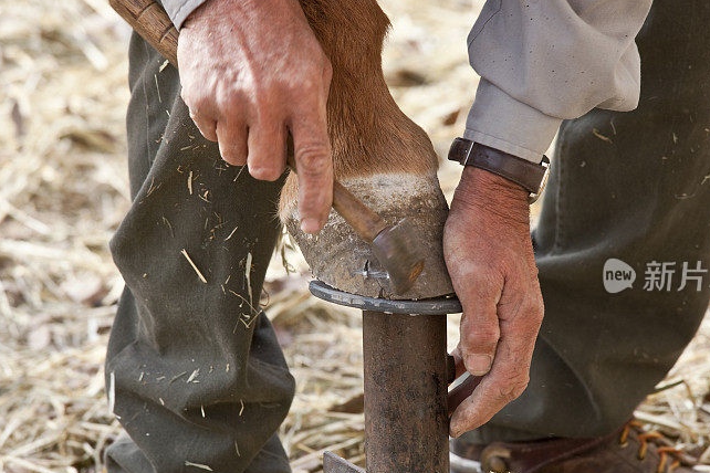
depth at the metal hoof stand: 92.6 centimetres.
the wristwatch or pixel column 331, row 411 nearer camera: The wristwatch.
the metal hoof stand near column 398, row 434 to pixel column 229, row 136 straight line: 23.7 centimetres.
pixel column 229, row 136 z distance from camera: 82.3 centimetres.
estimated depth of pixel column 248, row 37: 81.3 centimetres.
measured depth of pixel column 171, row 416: 111.0 centimetres.
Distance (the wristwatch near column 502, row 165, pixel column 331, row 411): 62.2 centimetres.
